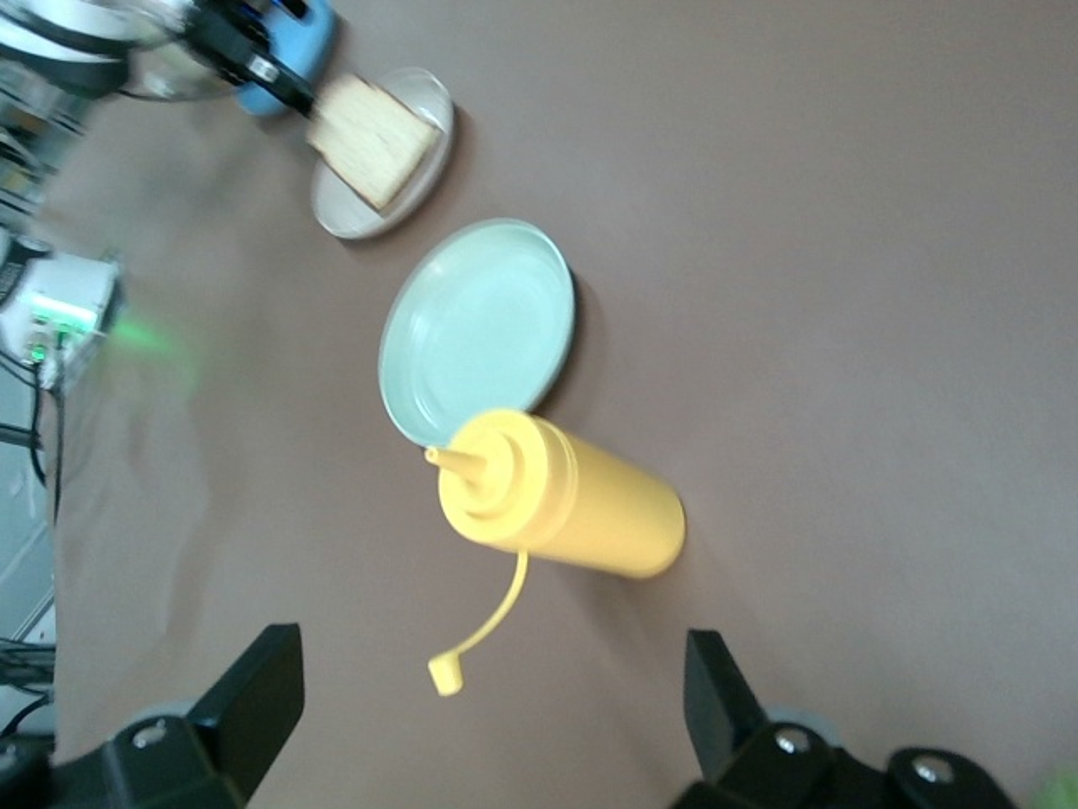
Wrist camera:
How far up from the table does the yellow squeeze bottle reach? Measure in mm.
184 millimeters.
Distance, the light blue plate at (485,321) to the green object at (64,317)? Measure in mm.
838 millimeters.
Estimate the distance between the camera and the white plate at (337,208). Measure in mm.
727 millimeters.
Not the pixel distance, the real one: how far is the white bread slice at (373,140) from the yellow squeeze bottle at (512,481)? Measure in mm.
578 millimeters.
